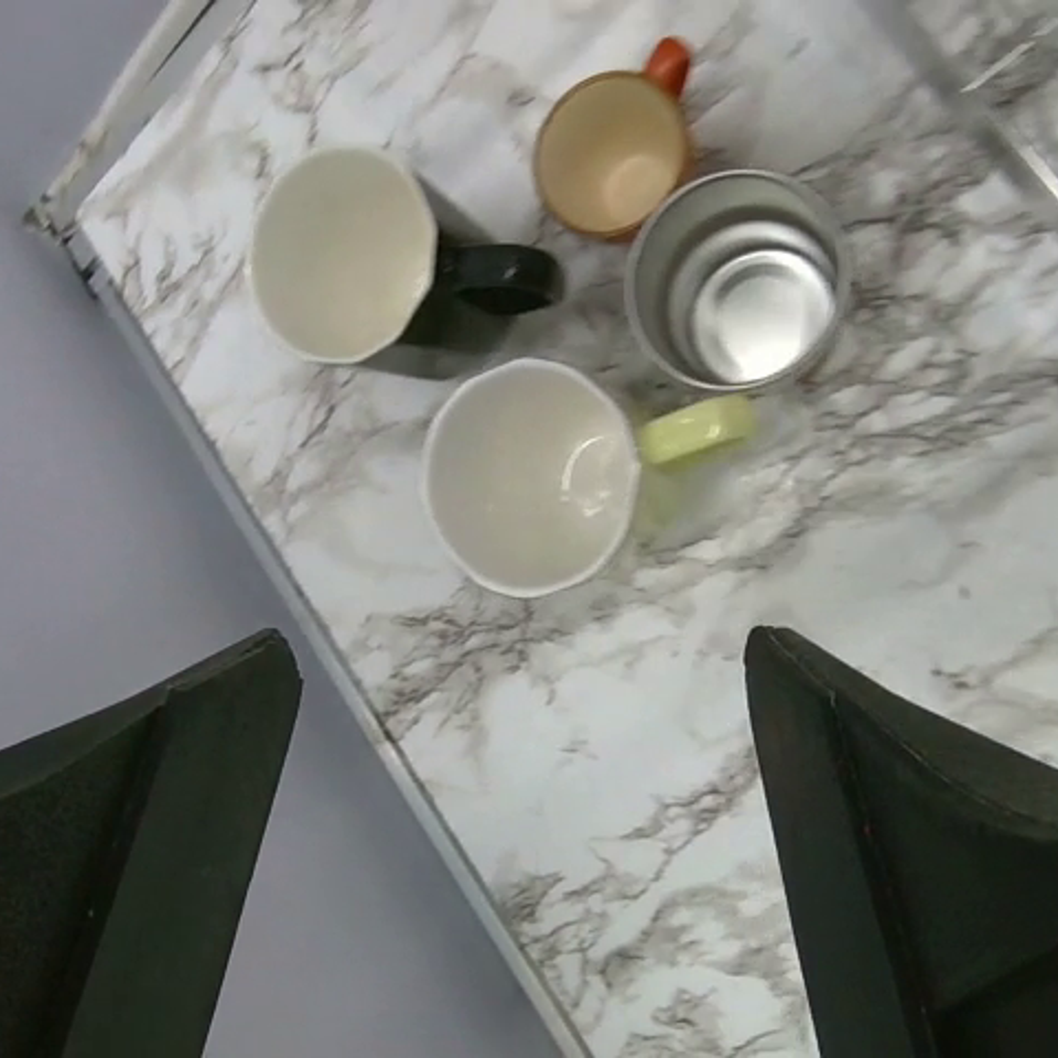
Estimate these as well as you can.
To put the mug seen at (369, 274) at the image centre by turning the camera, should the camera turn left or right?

Left.

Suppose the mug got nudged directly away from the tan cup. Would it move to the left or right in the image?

Left.

